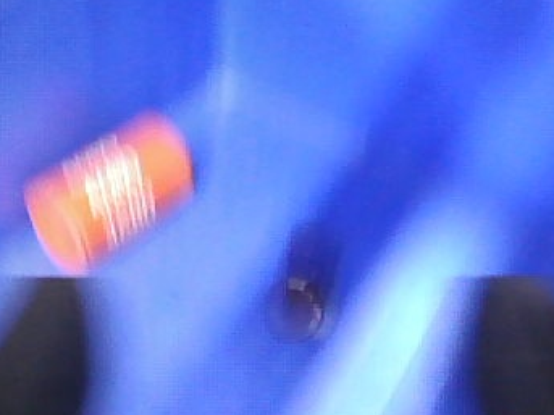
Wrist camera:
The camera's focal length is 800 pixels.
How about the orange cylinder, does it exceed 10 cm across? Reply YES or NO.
NO

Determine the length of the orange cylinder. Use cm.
9.3 cm

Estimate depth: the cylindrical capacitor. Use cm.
42.1 cm

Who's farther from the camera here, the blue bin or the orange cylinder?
The blue bin

